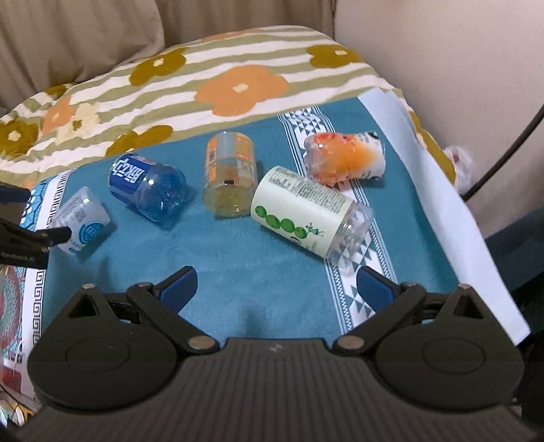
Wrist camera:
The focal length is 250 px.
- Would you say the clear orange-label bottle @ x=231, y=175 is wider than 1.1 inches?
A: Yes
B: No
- A
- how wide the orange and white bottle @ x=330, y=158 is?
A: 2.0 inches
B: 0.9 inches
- A
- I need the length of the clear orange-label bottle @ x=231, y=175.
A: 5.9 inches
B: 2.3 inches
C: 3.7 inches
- C
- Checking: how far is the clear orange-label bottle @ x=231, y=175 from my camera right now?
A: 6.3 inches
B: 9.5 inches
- B
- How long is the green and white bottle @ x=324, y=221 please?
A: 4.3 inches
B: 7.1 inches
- A
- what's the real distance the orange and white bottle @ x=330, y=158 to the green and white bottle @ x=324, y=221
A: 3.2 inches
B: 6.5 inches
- A
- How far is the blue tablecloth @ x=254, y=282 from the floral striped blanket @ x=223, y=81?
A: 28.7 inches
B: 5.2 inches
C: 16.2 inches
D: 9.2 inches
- A
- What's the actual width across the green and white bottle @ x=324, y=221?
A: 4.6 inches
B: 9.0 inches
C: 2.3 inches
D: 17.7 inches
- C
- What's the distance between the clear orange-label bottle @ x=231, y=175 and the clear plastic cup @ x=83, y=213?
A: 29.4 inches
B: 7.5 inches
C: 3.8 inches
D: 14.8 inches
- B
